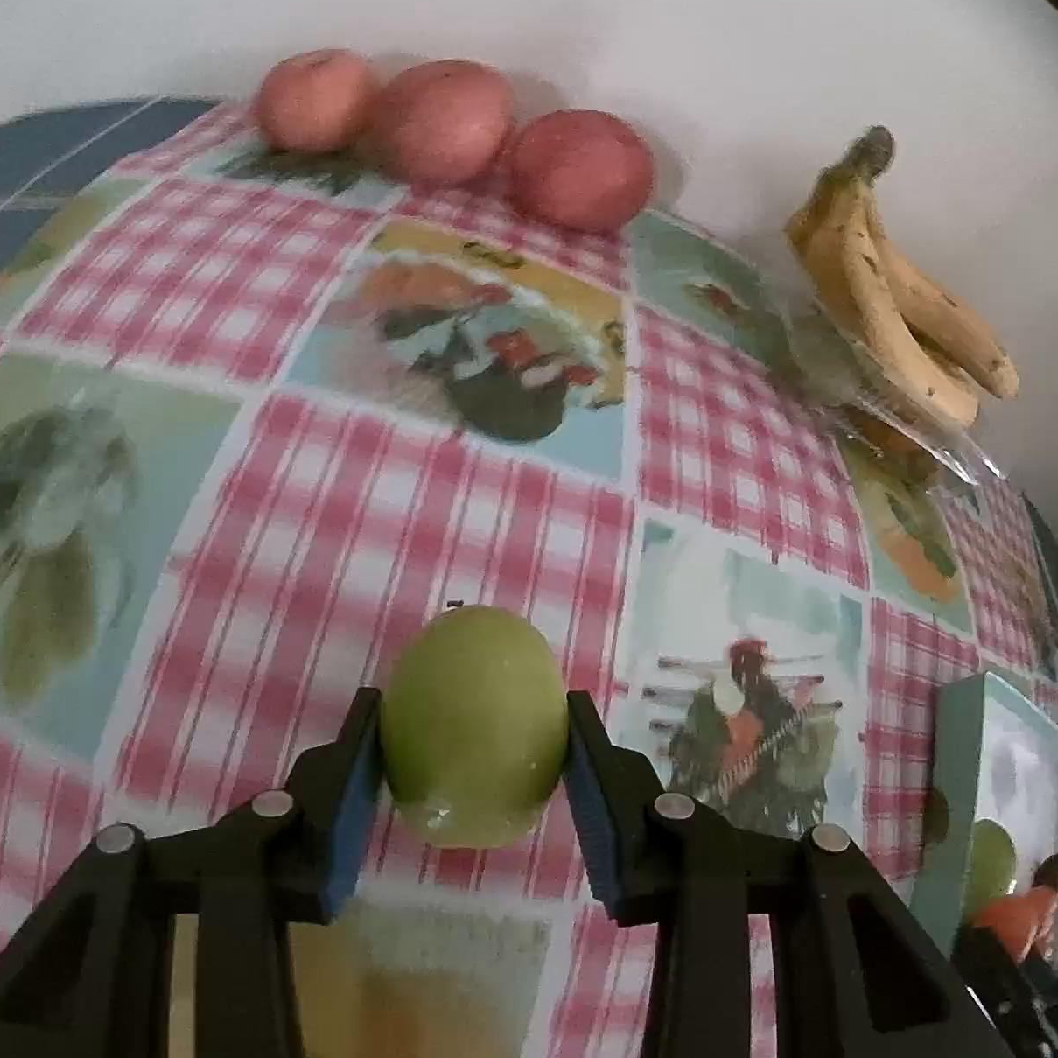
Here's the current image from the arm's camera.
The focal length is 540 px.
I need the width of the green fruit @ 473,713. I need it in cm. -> 3 centimetres or so.
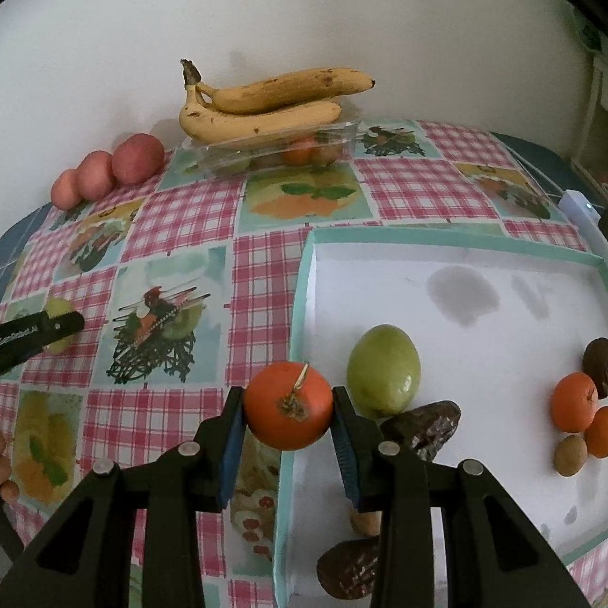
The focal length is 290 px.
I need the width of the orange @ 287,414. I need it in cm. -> 3 centimetres or so.
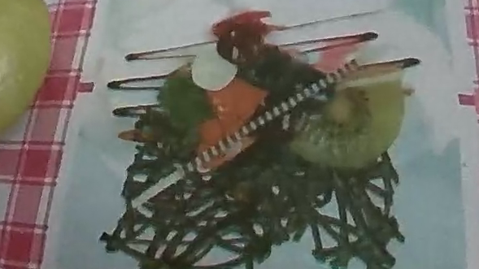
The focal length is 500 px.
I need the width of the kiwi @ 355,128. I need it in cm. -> 2 centimetres or so.
